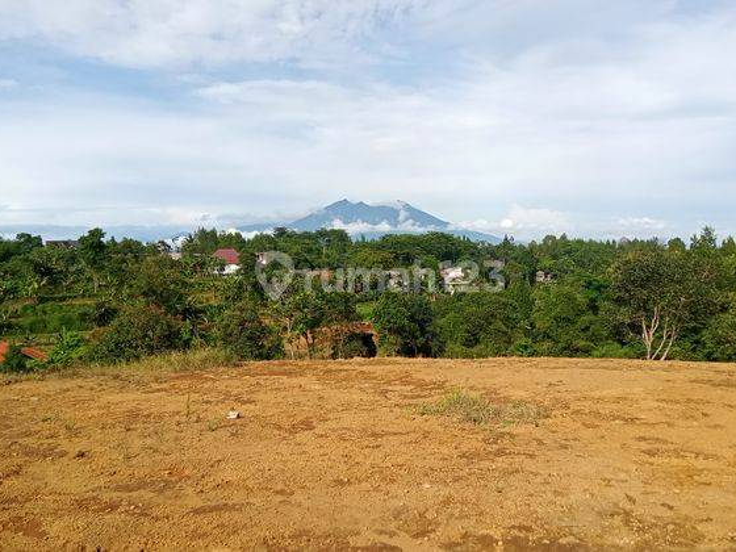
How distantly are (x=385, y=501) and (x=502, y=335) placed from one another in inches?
1046

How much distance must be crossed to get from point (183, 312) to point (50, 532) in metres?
30.2

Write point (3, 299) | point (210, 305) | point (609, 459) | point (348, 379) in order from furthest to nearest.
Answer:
1. point (3, 299)
2. point (210, 305)
3. point (348, 379)
4. point (609, 459)

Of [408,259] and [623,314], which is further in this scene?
[408,259]

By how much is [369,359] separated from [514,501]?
647 cm

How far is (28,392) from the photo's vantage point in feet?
23.9

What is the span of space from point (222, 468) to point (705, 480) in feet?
10.7

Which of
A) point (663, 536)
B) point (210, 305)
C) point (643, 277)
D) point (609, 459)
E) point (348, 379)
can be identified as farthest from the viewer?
point (210, 305)

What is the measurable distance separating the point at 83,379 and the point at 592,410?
6.65 metres

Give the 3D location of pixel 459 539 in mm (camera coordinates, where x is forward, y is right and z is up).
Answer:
(3049, 482, -1389)

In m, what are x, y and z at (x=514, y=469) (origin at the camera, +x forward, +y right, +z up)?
(3.98, 1.01, -1.34)

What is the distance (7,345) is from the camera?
3110 cm

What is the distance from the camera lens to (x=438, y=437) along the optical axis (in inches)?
190

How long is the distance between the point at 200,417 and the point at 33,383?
369 cm

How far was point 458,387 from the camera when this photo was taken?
6.99 meters

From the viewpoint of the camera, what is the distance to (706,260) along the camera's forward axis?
21.7 m

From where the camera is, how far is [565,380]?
24.1 feet

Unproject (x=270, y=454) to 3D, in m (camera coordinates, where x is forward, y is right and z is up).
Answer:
(4.48, -0.75, -1.37)

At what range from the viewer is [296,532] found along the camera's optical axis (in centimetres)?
316

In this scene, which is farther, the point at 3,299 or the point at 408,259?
the point at 408,259

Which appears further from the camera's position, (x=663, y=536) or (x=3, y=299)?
(x=3, y=299)

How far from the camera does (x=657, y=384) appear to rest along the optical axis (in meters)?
6.81

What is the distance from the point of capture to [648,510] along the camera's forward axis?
3299 millimetres
